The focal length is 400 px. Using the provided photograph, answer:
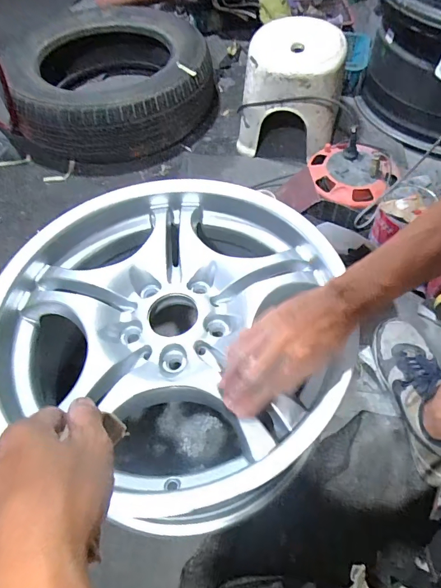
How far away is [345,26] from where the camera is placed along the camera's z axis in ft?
3.84

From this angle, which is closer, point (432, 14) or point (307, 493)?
point (307, 493)

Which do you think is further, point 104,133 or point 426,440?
point 104,133

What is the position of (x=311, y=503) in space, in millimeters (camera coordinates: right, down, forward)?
(131, 299, 586)

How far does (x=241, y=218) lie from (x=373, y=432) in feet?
1.29

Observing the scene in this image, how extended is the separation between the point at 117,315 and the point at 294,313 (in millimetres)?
244

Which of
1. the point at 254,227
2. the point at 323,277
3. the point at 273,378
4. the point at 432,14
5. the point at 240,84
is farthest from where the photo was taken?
the point at 240,84

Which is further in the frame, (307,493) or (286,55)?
(286,55)

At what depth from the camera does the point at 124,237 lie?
0.65 metres

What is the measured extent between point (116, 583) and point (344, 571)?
0.992 feet

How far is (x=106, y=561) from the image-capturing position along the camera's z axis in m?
0.57

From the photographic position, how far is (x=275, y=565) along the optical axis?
1.791ft

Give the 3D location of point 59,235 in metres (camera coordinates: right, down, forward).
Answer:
(-0.237, -0.087, 0.596)

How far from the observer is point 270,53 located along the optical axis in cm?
84.6

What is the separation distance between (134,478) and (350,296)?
0.30 m

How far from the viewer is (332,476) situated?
60.1cm

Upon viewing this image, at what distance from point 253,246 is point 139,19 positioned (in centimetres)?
82.7

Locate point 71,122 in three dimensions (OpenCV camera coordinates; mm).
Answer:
(-329, -381, 882)

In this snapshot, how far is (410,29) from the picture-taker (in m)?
0.82

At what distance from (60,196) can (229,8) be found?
81.2 centimetres

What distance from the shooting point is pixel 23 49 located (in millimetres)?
1031

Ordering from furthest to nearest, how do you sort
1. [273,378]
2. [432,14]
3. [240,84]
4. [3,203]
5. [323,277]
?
[240,84] → [3,203] → [432,14] → [323,277] → [273,378]

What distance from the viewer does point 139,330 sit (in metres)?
0.55
